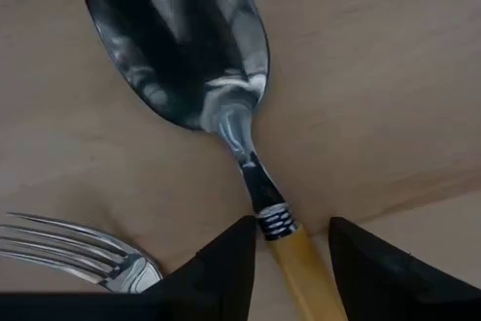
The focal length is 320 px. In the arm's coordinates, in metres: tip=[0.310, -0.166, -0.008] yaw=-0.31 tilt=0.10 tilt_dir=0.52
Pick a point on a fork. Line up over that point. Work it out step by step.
Fork: at (72, 247)
Where the gripper would land: (296, 232)
Offset right in the picture ~ -0.081 m
Offset up in the picture ~ -0.007 m
Picture right, in the arm's axes = (cos(yaw), sin(yaw)) = (cos(-0.31), sin(-0.31)) = (0.952, -0.305)
Picture up, in the arm's axes = (-sin(yaw), cos(yaw)) = (0.305, 0.952)
Move = offset right * picture right + offset up * picture up = -0.081 * (0.952, -0.305) + (-0.007) * (0.305, 0.952) = (-0.079, 0.018) m
Target = tip + move = (0.310, -0.166) + (-0.079, 0.018) = (0.231, -0.148) m
Distance to move = sqrt((-0.079)**2 + 0.018**2) = 0.081 m
Already lined up (within 0.02 m)? 0.081 >= 0.02, so no
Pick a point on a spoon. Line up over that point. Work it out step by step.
Spoon: at (198, 68)
Where the gripper would land: (296, 232)
Offset right in the picture ~ -0.030 m
Offset up in the picture ~ 0.054 m
Picture right, in the arm's axes = (cos(yaw), sin(yaw)) = (cos(-0.31), sin(-0.31)) = (0.952, -0.305)
Picture up, in the arm's axes = (-sin(yaw), cos(yaw)) = (0.305, 0.952)
Move = offset right * picture right + offset up * picture up = -0.030 * (0.952, -0.305) + 0.054 * (0.305, 0.952) = (-0.012, 0.061) m
Target = tip + move = (0.310, -0.166) + (-0.012, 0.061) = (0.298, -0.105) m
Distance to move = sqrt((-0.012)**2 + 0.061**2) = 0.062 m
Already lined up (within 0.02 m)? 0.062 >= 0.02, so no
